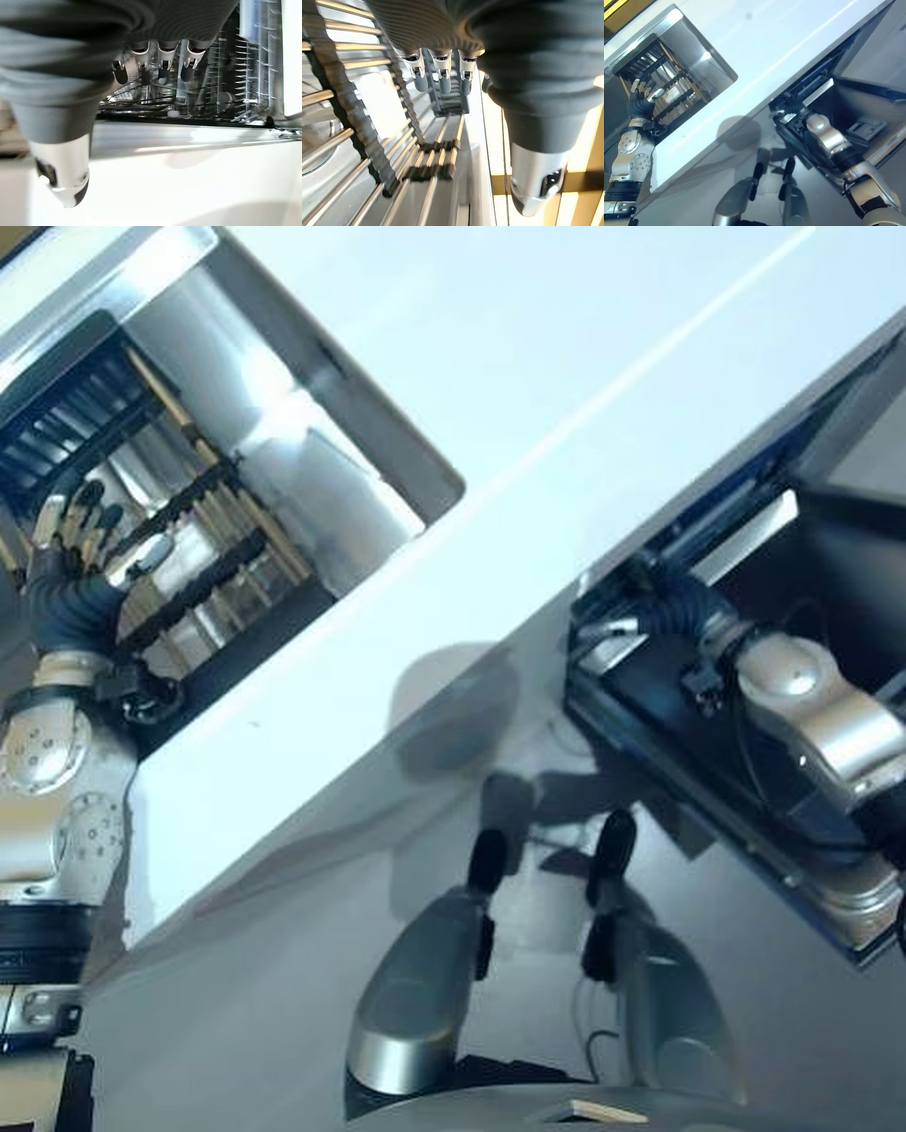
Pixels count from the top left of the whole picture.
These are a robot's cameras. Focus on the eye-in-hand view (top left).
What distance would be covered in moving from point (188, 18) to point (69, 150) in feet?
0.272

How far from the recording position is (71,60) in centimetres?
5.1

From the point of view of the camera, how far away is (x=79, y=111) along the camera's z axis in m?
0.065

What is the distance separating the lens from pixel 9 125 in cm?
14.2

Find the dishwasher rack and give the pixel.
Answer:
[235, 94]

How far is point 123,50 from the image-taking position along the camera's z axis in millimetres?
155

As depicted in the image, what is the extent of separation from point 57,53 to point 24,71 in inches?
0.57

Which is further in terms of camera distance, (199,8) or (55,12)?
(199,8)

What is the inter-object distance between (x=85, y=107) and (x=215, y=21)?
0.072 m

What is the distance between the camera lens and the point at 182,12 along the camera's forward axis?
0.062m

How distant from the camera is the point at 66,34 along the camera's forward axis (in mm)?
47

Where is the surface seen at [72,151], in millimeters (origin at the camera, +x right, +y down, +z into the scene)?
(-37, 16, 76)

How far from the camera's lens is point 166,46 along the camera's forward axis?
0.129 metres

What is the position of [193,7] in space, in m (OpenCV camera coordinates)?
(0.020, -0.046, 0.060)

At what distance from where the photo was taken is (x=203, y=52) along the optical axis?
12.0cm

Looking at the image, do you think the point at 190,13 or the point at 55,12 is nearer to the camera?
the point at 55,12

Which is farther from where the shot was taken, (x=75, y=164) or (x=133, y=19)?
(x=75, y=164)

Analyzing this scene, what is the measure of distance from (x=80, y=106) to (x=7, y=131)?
13.4 cm
